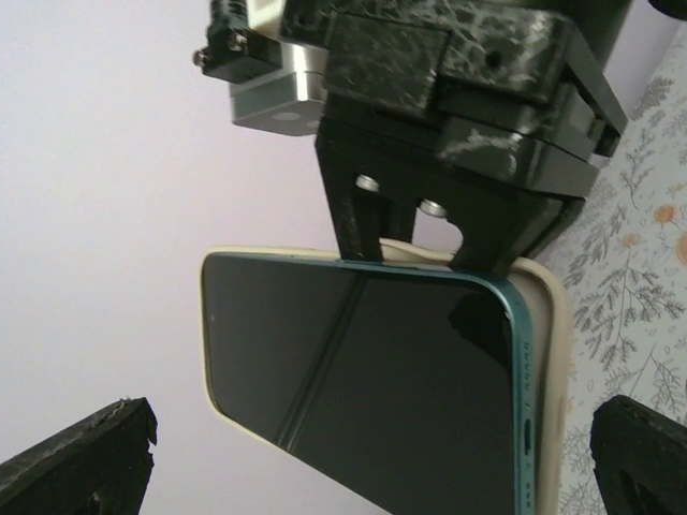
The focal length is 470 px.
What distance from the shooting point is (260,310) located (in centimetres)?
17.1

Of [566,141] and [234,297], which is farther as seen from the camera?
[234,297]

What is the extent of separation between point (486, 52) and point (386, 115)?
4.1 centimetres

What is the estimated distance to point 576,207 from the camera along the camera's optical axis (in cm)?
12.5

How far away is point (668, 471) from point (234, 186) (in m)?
0.396

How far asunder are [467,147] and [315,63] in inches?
3.31

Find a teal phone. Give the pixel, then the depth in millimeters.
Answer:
(378, 376), 132 millimeters

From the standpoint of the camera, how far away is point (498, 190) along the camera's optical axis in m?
0.101

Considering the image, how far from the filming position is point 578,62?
79mm

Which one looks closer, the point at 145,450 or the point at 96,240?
the point at 145,450

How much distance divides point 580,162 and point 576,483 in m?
0.358

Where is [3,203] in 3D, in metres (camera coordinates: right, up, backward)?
(-0.271, 0.043, -0.379)

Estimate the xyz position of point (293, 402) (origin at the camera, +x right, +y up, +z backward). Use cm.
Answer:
(-1.7, -5.0, -16.2)

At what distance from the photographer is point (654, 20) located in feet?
1.708

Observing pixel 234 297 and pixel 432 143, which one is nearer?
pixel 432 143

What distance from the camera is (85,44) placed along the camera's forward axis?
1.235 feet

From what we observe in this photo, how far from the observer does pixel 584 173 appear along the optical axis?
0.365ft

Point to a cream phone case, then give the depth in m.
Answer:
(551, 354), 0.110 m

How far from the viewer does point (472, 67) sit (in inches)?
3.07
